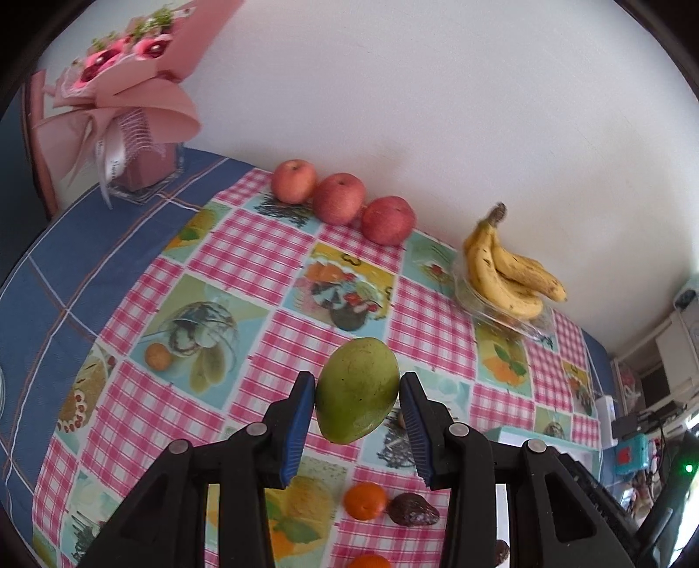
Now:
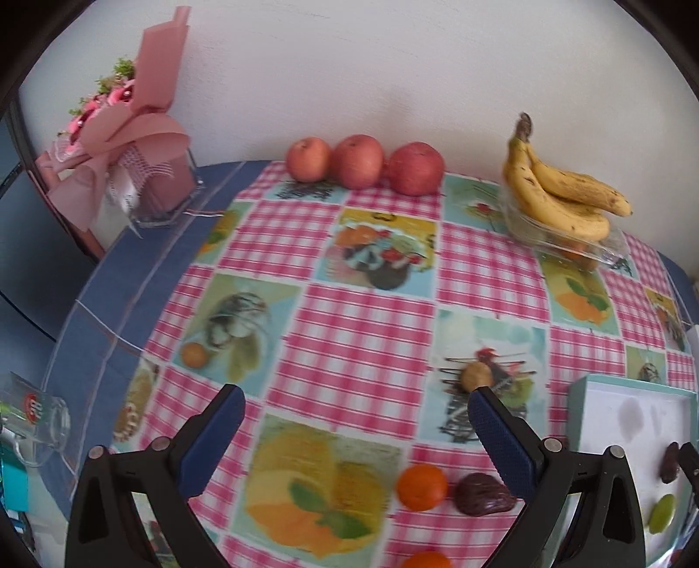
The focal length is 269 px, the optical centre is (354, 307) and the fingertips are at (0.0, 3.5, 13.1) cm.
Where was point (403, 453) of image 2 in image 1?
[348, 472]
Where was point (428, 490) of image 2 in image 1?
[375, 502]
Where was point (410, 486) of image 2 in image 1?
[359, 498]
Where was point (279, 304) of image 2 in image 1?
[247, 323]
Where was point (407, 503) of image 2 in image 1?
[352, 513]
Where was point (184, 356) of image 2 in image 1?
[147, 355]
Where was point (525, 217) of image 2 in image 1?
[473, 290]
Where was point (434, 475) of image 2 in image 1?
[378, 490]
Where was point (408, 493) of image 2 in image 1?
[356, 504]
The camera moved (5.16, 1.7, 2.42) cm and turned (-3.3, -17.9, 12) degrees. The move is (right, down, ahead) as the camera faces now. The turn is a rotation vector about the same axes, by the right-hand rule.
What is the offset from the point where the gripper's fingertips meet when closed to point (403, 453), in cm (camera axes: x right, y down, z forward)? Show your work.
Match in image 1: (348, 472)
Lens distortion: significant, but it mostly cancels in the depth
With the camera's turn undone = (348, 472) rotated by (3.3, 17.9, -12) degrees = (467, 450)
Parallax in x = 467 - 403 = 64 px
Pixels from centre = 467 - 354 = 113 px
Depth = (focal length × move right - pixels from centre × move ahead) / parallax = (269 × 5.16 - 113 × 2.42) / 64 = (1388.04 - 273.46) / 64 = 1114.58 / 64 = 17.4 cm
Right of the camera ≈ 3.7 cm
Down from the camera ≈ 10.6 cm
Offset = (right, down, depth) - fingertips = (3.7, 10.6, 17.4) - (0.0, 3.5, 13.1) = (3.7, 7.1, 4.3) cm
Would closing now pinch that exact spot? no
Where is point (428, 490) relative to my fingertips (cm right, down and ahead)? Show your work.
Match in image 1: (375, 502)
Lens distortion: significant, but it mostly cancels in the depth
With the camera's turn undone = (375, 502) rotated by (3.3, 17.9, -12) degrees = (504, 479)
Parallax in x = 504 - 428 = 76 px
Pixels from centre = 504 - 354 = 150 px
Depth = (focal length × move right - pixels from centre × move ahead) / parallax = (269 × 5.16 - 150 × 2.42) / 76 = (1388.04 - 363) / 76 = 1025.04 / 76 = 13.5 cm
Right of the camera ≈ 4.7 cm
Down from the camera ≈ 11.4 cm
Offset = (right, down, depth) - fingertips = (4.7, 11.4, 13.5) - (0.0, 3.5, 13.1) = (4.7, 7.9, 0.4) cm
Would closing now pinch that exact spot? no
